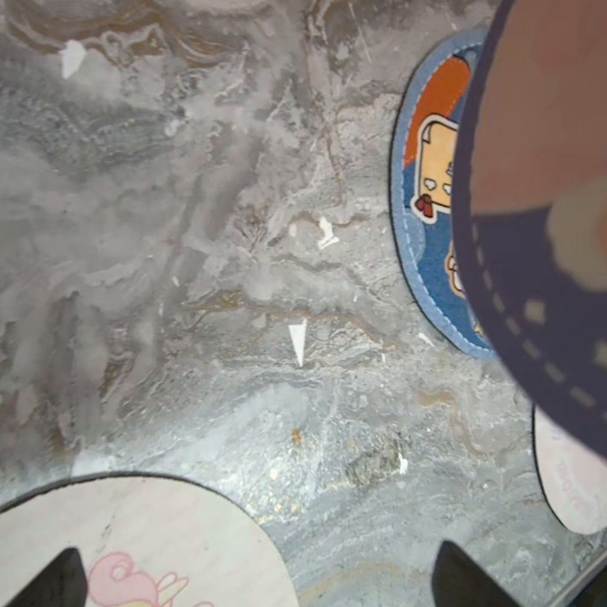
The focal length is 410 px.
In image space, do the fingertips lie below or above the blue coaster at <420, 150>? below
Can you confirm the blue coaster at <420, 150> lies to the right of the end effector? yes
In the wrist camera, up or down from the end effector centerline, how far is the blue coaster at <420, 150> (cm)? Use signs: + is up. +7.0
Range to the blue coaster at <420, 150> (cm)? 21.1
